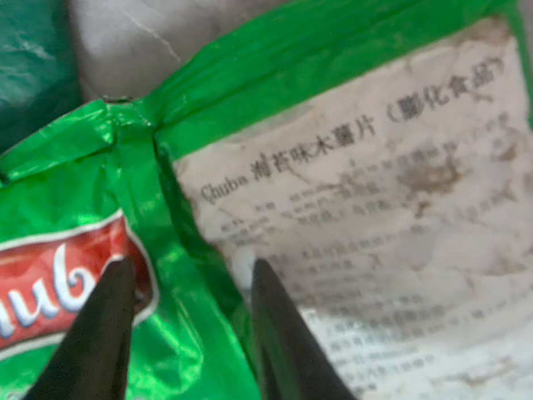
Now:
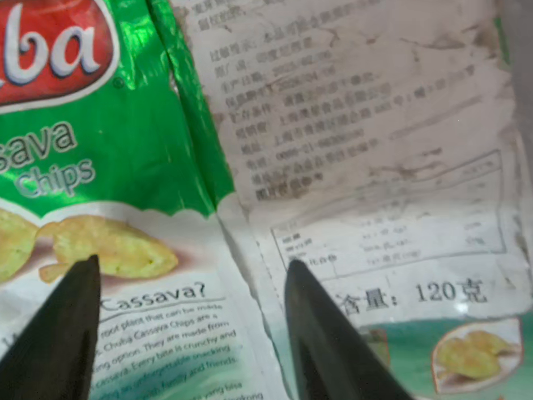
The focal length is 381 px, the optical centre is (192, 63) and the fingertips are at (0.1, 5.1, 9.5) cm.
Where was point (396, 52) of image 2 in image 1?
[447, 279]
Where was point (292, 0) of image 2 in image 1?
[328, 225]
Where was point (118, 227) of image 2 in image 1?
out of view
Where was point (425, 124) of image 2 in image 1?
[488, 340]
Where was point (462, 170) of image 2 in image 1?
out of view
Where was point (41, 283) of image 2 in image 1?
out of view
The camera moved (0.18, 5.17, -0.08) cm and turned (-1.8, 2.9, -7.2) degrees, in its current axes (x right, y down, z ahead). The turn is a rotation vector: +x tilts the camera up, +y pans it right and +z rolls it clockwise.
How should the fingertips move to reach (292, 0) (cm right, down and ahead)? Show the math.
Same point in image 1: (328, 225)
Lens distortion: small
With the camera's turn undone = (328, 225) rotated by (1.8, -2.9, 7.2) degrees = (285, 223)
Parallax in y = 223 - 0 = 223 px
Pixels from centre = 223 - 63 = 160 px
Depth = (focal length × move down - pixels from centre × move ahead) / parallax = (381 × 5.17 - 160 × (-0.08)) / 223 = (1969.77 - (-12.8)) / 223 = 1982.57 / 223 = 8.9 cm
Right of the camera = (x - centre x) × depth / focal length = (292 - 192) × 8.9 / 381 = 2.3 cm
Down from the camera = (y - centre y) × depth / focal length = (0 - 63) × 8.9 / 381 = -1.5 cm
Offset = (right, down, depth) - fingertips = (2.3, -1.5, 8.9) - (0.1, 5.1, 9.5) = (2.2, -6.6, -0.6) cm
Is that point where the fingertips would close? no
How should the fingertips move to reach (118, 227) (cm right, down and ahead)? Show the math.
Same point in image 1: out of view, so can't triangulate
Depth by eye ≈ 11.2 cm
Right of the camera ≈ -2.2 cm
Down from the camera ≈ 4.5 cm
Offset = (right, down, depth) - fingertips = (-2.2, 4.5, 11.2) - (0.1, 5.1, 9.5) = (-2.3, -0.6, 1.7) cm
Is that point where the fingertips would close? no
